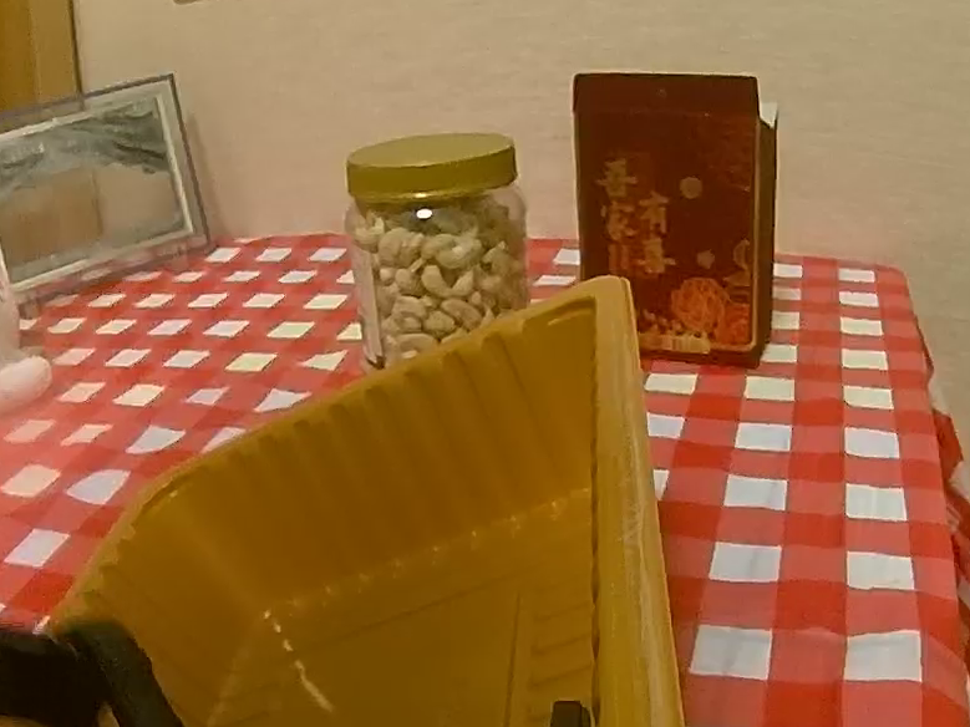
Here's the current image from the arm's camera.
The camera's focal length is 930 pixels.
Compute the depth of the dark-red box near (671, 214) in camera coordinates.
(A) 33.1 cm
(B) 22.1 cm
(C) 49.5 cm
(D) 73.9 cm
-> C
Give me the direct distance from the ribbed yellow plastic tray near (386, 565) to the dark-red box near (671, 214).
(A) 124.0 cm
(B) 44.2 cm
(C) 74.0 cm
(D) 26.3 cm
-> D
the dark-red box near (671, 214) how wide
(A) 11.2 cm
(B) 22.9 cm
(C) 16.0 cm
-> A
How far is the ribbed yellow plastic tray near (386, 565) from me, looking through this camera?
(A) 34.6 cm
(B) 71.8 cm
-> A
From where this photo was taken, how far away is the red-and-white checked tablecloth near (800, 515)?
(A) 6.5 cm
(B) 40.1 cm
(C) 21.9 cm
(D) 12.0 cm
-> B
